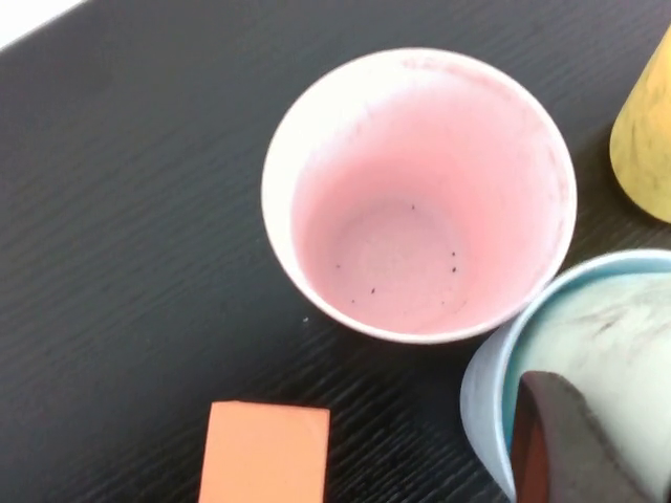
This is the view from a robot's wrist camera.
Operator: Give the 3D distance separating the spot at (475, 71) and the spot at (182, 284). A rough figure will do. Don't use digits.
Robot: Fourteen centimetres
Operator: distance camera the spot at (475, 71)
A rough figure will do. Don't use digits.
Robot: Eighteen centimetres
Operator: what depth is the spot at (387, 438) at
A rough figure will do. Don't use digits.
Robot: Twenty-three centimetres
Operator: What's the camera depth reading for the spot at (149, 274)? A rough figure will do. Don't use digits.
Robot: Twenty-five centimetres
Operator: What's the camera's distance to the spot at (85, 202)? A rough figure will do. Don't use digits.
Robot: Twenty-six centimetres
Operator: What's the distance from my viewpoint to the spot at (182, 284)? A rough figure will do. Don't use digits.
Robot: Twenty-five centimetres
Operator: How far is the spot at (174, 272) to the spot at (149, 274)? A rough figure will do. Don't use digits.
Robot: One centimetre
